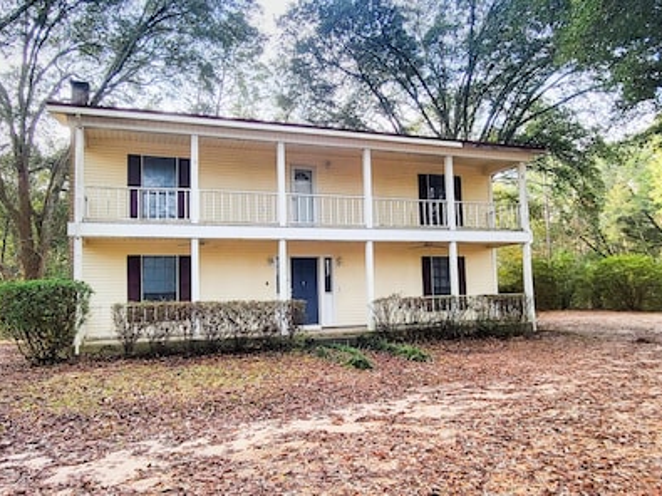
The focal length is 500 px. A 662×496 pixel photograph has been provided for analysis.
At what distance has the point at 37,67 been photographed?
1659 cm

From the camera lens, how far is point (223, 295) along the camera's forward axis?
1288cm

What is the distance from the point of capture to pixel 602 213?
3143 cm

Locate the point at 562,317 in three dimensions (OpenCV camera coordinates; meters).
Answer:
(9.55, 2.87, 20.30)

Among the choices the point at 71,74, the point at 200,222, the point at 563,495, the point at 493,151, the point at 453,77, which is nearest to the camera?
the point at 563,495

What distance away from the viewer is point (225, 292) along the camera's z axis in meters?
12.9

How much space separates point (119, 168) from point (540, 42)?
14.7 meters

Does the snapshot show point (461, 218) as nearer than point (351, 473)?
No

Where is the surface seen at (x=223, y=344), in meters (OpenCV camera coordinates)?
(-2.33, 2.10, 10.83)

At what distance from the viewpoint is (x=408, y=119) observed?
2330cm

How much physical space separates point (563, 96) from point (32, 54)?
1895cm

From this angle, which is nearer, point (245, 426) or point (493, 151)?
point (245, 426)

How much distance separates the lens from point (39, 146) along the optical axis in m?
19.6

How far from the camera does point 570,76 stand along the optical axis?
18438 mm

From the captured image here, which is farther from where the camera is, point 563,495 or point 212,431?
point 212,431

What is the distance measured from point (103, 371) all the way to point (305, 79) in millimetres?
15722

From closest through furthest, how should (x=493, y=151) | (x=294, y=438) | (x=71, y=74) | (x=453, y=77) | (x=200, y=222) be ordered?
(x=294, y=438) → (x=200, y=222) → (x=493, y=151) → (x=71, y=74) → (x=453, y=77)

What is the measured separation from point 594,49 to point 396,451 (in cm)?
954

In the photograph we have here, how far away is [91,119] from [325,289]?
707 centimetres

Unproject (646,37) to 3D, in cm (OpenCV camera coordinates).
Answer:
(653, -436, 1017)

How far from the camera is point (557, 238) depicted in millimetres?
35339

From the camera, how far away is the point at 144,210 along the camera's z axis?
12175mm

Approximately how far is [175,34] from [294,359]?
514 inches
